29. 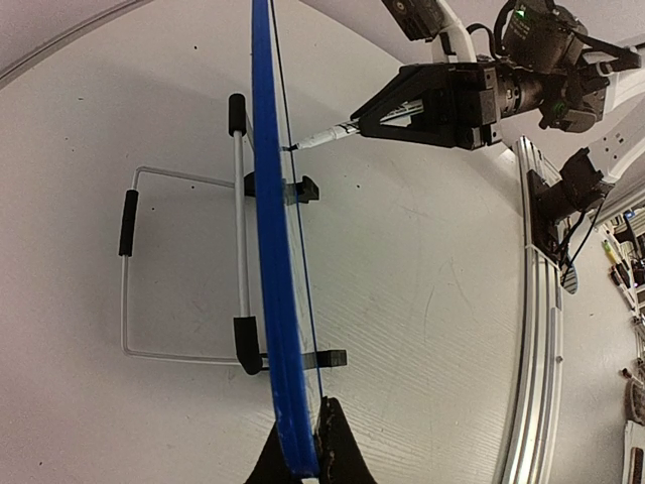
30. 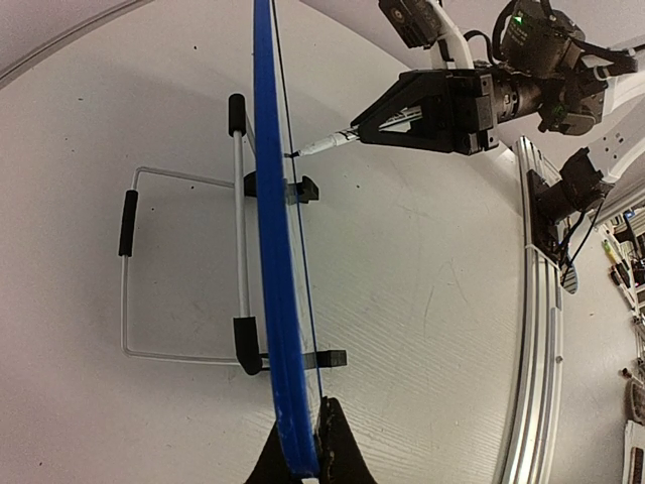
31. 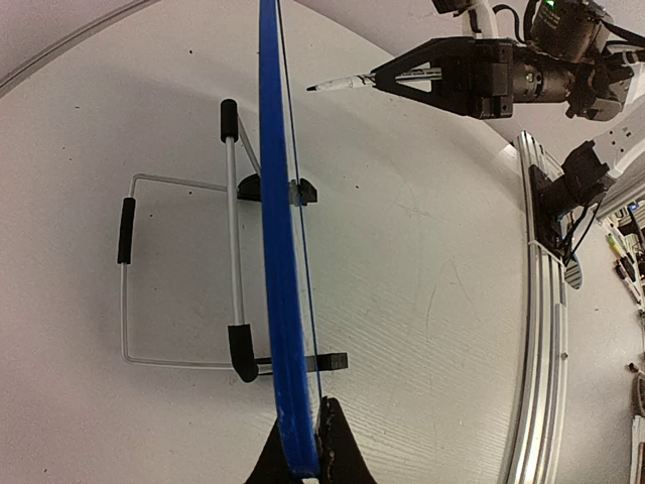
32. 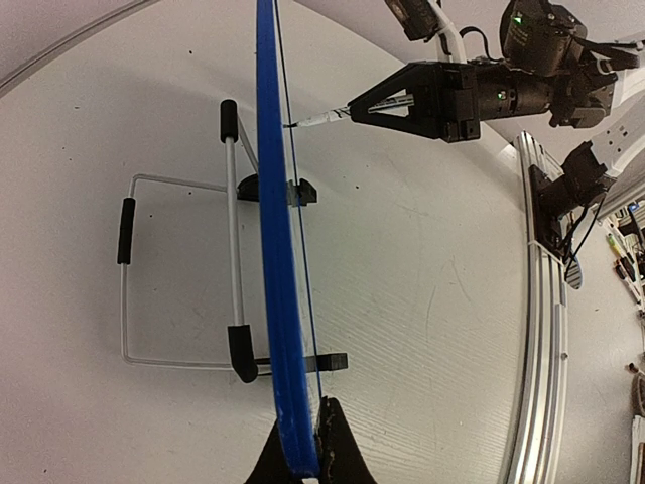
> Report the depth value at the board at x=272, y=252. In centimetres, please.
It's about 6.1 cm away.
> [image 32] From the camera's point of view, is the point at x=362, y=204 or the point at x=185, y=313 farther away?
The point at x=362, y=204 is further away.
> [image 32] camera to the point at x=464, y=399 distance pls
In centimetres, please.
Around 30.4 cm.
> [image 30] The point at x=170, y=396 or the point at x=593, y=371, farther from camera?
The point at x=593, y=371 is more distant.
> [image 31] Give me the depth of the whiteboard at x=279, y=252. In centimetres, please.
6.2 cm or so.
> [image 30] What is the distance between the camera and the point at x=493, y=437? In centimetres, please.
It's about 30.1 cm away.
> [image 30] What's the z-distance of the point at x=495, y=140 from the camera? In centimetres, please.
The depth is 24.4 cm.
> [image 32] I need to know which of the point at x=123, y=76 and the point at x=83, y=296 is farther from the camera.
Probably the point at x=123, y=76.
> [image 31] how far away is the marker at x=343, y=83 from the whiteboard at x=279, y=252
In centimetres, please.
It's about 23.1 cm.
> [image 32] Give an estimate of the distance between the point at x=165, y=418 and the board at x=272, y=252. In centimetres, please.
Close to 21.8 cm.
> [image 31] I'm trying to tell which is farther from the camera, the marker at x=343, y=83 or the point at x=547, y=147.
The point at x=547, y=147 is the more distant one.
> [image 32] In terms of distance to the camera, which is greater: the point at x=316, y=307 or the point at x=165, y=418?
The point at x=316, y=307, it's more distant.
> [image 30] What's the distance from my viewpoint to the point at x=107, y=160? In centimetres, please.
It's about 27.2 cm away.
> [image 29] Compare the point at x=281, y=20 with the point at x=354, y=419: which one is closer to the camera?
The point at x=354, y=419, it seems.
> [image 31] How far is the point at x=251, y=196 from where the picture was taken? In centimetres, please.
Roughly 30.8 cm from the viewpoint.
